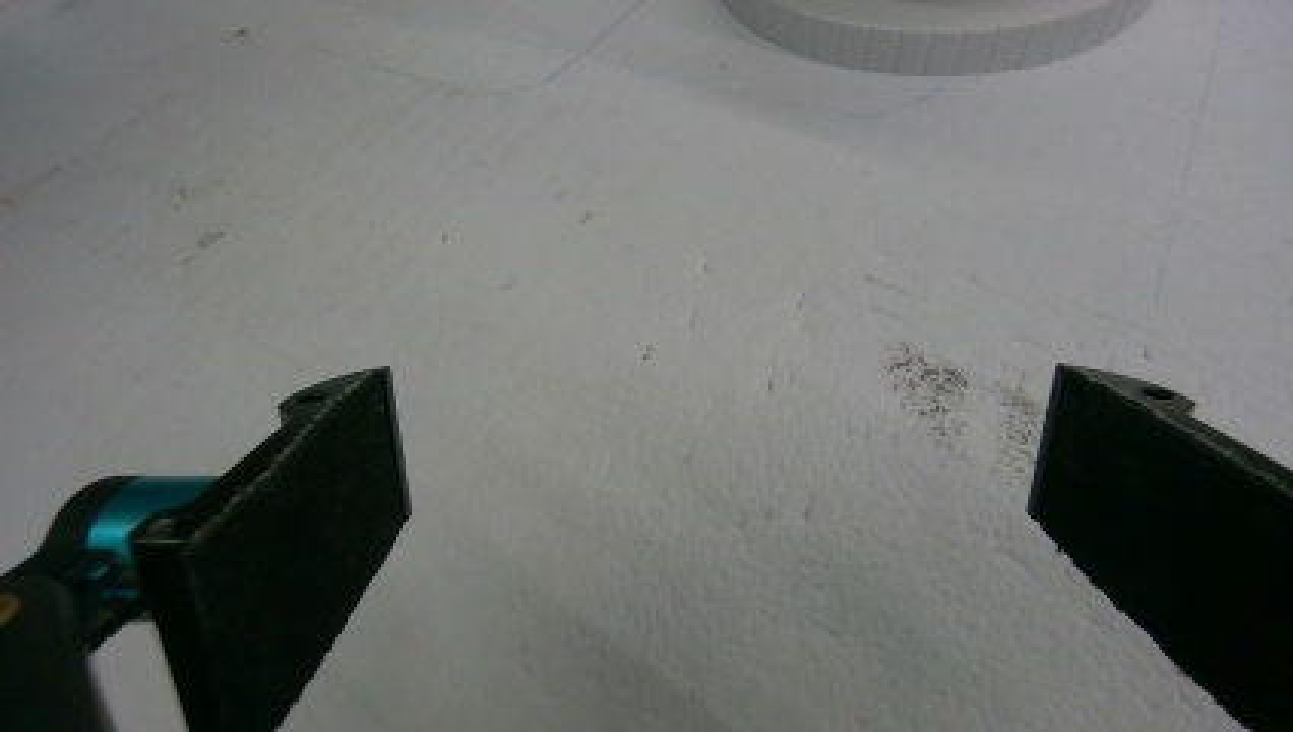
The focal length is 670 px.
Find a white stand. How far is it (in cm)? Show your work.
Position in the image: (895, 38)
Opposite edges: (766, 38), (1108, 38)
Apparent size = 1108 − 766 = 342 px
Real size ≈ 11.4 cm
Depth = focal length × real size / apparent size = 670 × 11.4 / 342 = 22.3 cm
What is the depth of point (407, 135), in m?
0.239
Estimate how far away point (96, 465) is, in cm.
17.1
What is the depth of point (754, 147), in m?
0.213
